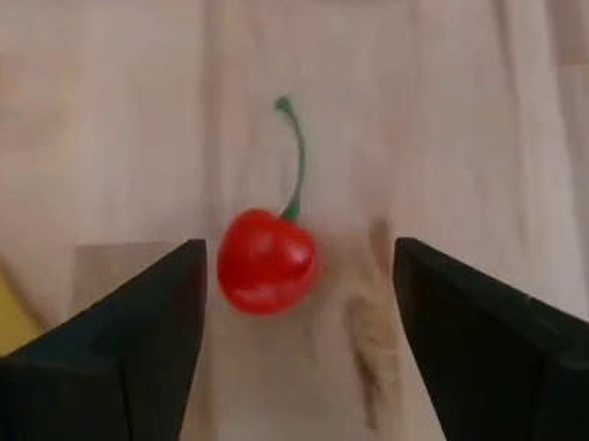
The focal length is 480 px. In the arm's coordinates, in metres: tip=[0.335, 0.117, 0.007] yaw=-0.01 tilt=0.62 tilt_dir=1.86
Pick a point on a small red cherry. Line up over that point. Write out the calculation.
Small red cherry: pixel (267, 261)
Where the gripper would land: (307, 260)
Error right in the picture ≈ -0.009 m
Error up in the picture ≈ 0.000 m
Picture right, in the arm's axes = (cos(yaw), sin(yaw)) = (cos(-0.01), sin(-0.01)) = (1.000, -0.010)
Picture up, in the arm's axes = (-sin(yaw), cos(yaw)) = (0.010, 1.000)
Move = error right × picture right + error up × picture up = -0.009 × (1.000, -0.010) + 0.000 × (0.010, 1.000) = (-0.009, 0.000) m
Goal = tip + move = (0.335, 0.117) + (-0.009, 0.000) = (0.326, 0.117) m
Distance to move = √((-0.009)² + 0.000²) = 0.009 m
Lined up before the move (within 0.02 m)? 0.009 < 0.02, so yes
